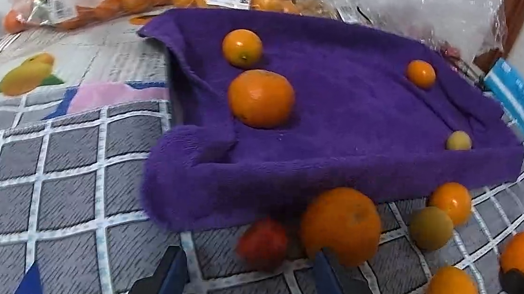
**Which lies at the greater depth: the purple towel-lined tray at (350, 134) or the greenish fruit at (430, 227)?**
The purple towel-lined tray is the farther one.

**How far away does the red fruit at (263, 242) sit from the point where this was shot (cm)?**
I'd say 12cm.

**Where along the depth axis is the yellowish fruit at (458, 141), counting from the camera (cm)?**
Roughly 20cm from the viewpoint.

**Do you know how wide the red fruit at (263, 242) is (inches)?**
I'd put it at 1in.

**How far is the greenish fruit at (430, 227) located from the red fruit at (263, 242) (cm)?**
Around 10cm.

